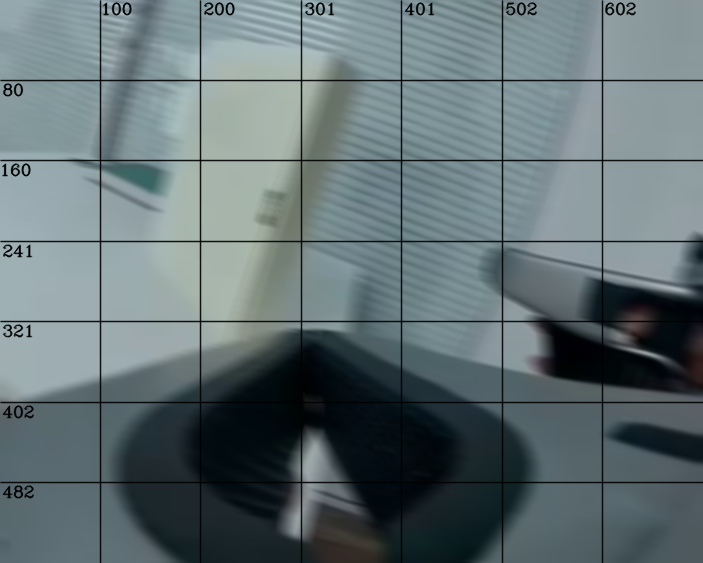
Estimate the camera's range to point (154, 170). Approximately 693 millimeters.
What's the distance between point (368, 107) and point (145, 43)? Approximately 613 millimeters.
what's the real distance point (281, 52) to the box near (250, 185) Approximately 142 millimeters.
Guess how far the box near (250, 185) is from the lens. Approximately 314 millimeters.
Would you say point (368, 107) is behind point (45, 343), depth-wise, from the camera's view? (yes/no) Yes.
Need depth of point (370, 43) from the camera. Approximately 586 millimeters.
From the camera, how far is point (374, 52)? Approximately 593 millimeters.
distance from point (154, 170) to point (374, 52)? Approximately 590 millimeters.
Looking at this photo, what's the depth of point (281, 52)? Approximately 274 millimeters.
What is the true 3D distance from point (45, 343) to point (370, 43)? Approximately 734 millimeters.
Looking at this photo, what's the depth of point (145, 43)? Approximately 609 millimeters.
